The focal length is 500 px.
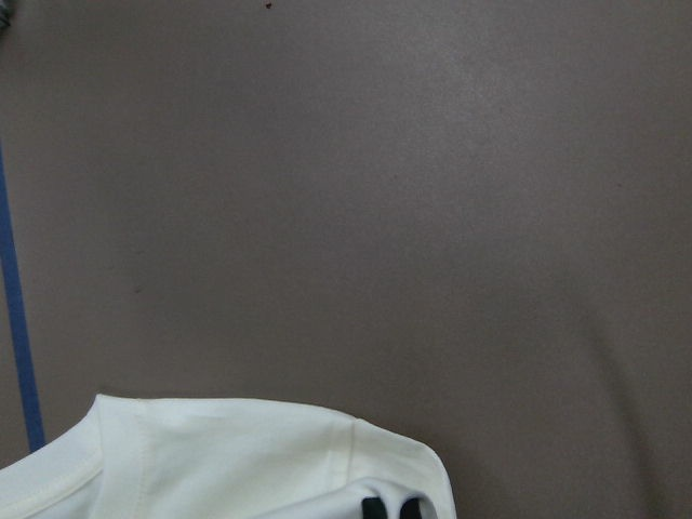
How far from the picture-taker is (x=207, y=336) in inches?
10.41

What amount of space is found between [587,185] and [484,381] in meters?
0.108

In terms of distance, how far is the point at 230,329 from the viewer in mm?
263

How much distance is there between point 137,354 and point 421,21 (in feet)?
0.779

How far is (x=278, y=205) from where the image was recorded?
0.886ft

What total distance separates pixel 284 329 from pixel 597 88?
0.200 m

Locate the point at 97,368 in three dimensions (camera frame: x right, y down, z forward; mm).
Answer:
(-135, 60, 271)

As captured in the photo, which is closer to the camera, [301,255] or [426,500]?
[426,500]

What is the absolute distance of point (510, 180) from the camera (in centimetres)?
25.1

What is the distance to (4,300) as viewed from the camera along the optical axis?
0.939 ft

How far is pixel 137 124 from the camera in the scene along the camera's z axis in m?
0.292

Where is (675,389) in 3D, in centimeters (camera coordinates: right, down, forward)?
(14.7, 5.9, 22.4)

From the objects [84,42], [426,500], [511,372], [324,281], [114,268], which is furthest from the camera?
[84,42]

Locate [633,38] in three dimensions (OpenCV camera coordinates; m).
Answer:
(0.145, -0.112, 0.253)

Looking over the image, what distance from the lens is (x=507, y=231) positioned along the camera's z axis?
9.74 inches

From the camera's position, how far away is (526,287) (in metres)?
0.242

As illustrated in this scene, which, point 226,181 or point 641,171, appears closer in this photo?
point 641,171

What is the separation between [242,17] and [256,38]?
0.017m

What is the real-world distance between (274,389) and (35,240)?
6.59 inches

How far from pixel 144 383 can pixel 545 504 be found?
20.6 cm

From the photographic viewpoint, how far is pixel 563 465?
0.226 m

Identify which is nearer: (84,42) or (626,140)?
(626,140)

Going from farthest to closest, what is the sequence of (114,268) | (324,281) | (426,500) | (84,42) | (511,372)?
1. (84,42)
2. (114,268)
3. (324,281)
4. (511,372)
5. (426,500)
